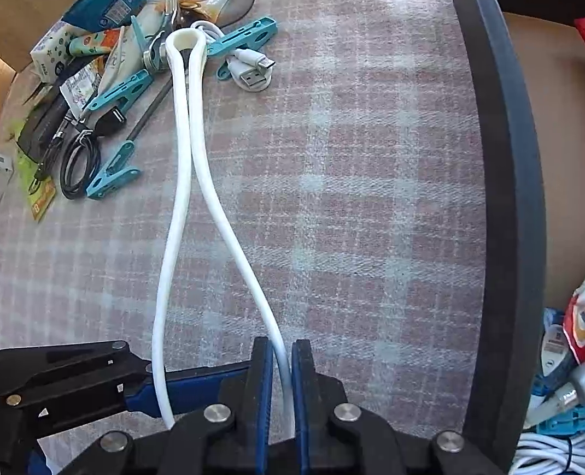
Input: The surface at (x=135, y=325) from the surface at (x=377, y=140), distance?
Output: The distance is about 18.9 cm.
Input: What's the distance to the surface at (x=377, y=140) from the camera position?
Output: That's 16.8 cm.
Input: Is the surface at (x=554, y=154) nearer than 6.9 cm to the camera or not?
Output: Nope
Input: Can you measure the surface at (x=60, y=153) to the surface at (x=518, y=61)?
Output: About 37.1 cm apart.
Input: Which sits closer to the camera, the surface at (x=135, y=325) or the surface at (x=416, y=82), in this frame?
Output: The surface at (x=416, y=82) is closest.
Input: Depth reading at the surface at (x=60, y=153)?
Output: Looks like 27.6 cm.
